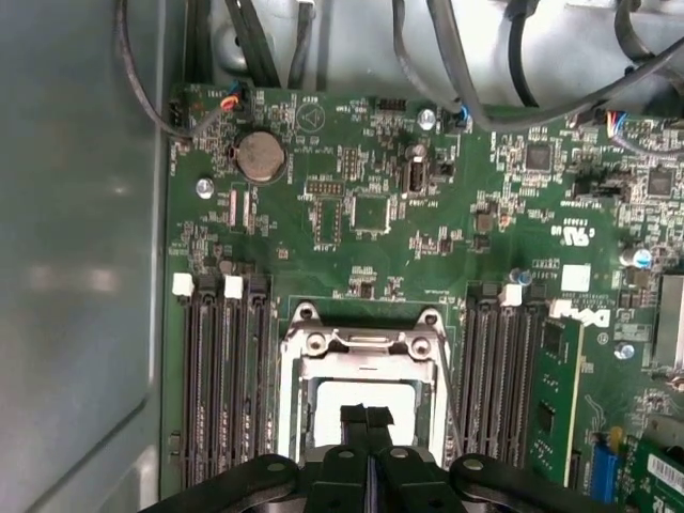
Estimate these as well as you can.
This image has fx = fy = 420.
The distance between the lens and the green motherboard at [353, 214] is 19.0 cm.
Looking through the camera, the spot at pixel [325, 245] is about 19.0 cm away.
The distance between the lens and the spot at pixel [599, 339] is 19.9 cm.
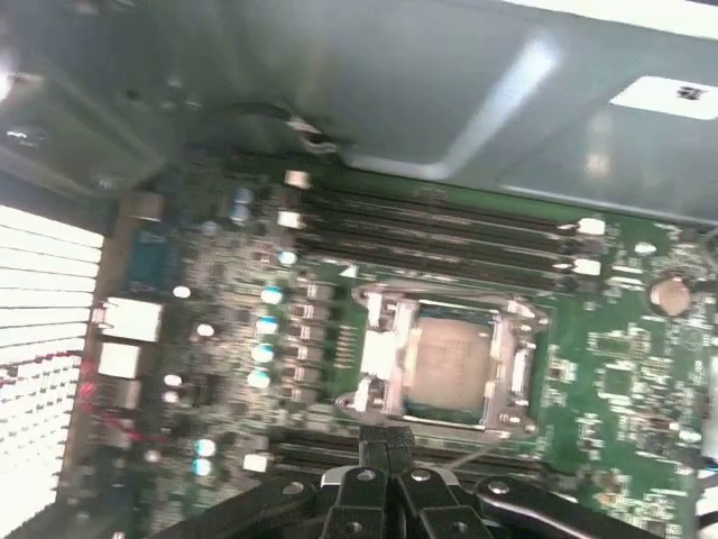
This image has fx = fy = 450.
The distance between the lens and the grey metal panel at [370, 80] is 15.0 cm.
Looking through the camera, the cpu at [449, 357] is about 22.4 cm away.
The distance between the lens and the white label at [668, 97] is 12.8 cm.
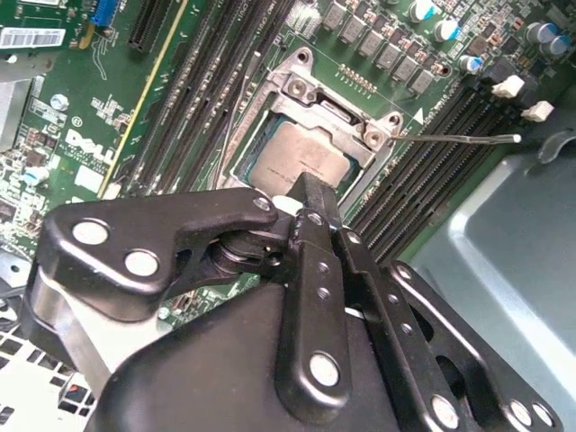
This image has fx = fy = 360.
The distance between the lens and the thin socket lever at [460, 139] is 13.8 cm.
Looking through the camera, the spot at pixel [340, 271] is about 9.5 cm away.
The distance between the lens and the spot at pixel [306, 26] is 16.7 cm.
